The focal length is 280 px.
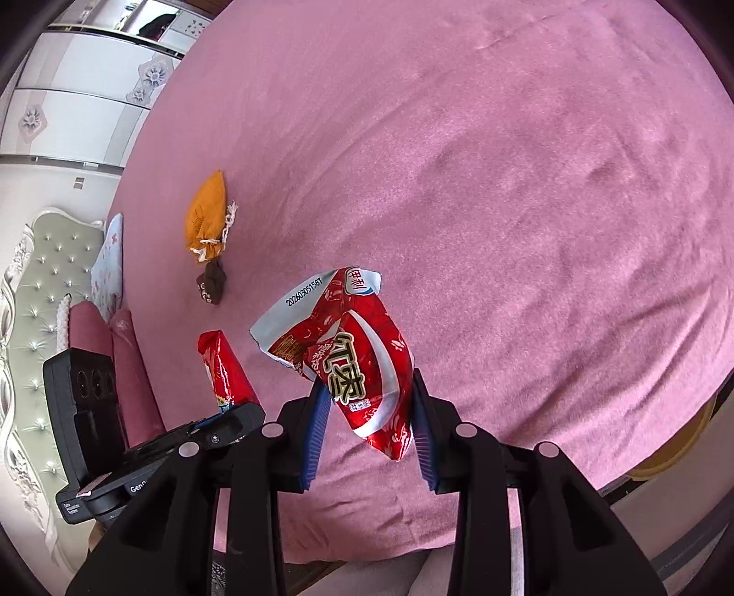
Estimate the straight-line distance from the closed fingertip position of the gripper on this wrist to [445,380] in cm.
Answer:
9.3

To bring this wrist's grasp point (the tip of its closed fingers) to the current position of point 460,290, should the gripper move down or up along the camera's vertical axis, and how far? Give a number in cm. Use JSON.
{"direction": "up", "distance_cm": 4.9}

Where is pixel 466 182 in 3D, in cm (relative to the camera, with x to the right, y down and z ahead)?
(7.7, -9.6, 19.0)

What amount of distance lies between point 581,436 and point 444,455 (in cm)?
15.1

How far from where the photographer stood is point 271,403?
0.313 metres

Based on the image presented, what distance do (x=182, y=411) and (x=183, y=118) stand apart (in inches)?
29.76

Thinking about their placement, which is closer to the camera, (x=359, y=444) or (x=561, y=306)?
(x=561, y=306)

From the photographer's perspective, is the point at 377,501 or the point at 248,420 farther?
the point at 377,501

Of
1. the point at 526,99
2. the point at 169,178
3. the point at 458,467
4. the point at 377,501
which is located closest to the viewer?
the point at 458,467

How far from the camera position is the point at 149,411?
576 millimetres

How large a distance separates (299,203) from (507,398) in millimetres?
266

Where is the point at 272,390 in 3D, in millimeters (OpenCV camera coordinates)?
(-111, 98, 311)

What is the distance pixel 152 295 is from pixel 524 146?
2.542 feet

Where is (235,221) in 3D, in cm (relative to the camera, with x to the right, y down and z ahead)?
(-18.1, -12.0, 34.9)

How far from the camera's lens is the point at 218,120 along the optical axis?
0.400 m

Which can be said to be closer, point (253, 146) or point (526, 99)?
point (526, 99)

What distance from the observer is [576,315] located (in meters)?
0.151

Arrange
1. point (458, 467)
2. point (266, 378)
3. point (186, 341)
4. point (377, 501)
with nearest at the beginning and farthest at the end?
1. point (458, 467)
2. point (377, 501)
3. point (266, 378)
4. point (186, 341)

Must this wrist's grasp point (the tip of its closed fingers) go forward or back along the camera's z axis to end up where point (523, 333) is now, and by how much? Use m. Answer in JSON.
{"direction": "forward", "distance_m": 0.042}

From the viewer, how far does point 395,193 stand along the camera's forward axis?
22.3 cm

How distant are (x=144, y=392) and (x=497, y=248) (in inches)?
34.86

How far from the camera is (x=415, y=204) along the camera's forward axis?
214 millimetres

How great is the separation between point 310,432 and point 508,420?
0.506 ft

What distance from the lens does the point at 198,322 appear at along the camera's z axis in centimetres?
41.9

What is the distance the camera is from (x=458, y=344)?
19.6 cm

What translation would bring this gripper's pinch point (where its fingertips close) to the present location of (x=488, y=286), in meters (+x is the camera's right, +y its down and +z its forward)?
(0.085, -0.052, 0.055)

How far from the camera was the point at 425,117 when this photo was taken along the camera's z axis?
20.3 centimetres
